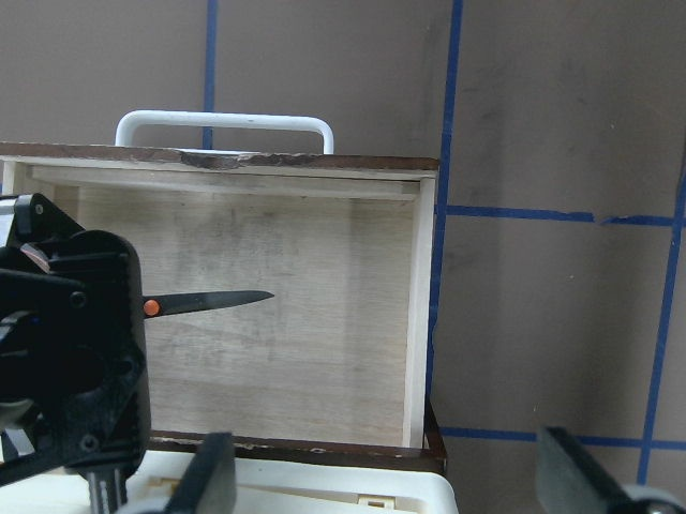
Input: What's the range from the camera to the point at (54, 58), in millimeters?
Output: Maybe 505 millimeters.
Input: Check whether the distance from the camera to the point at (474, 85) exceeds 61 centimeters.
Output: No.
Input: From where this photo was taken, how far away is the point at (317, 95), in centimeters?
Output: 49.8 centimeters or so.
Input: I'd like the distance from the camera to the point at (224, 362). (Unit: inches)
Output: About 16.2 inches.
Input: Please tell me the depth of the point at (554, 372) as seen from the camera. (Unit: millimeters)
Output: Around 519 millimeters.
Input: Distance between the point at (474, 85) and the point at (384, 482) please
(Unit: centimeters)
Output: Close to 37.3 centimeters.
